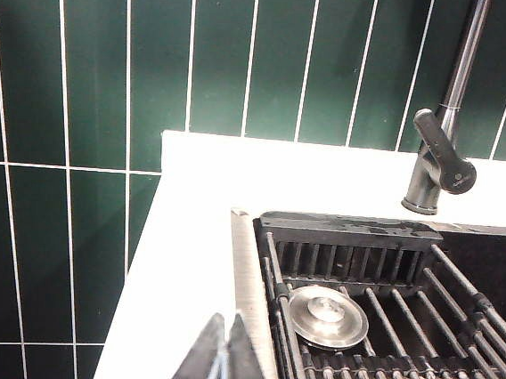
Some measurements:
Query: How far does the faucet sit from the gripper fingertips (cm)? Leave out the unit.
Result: 42.5
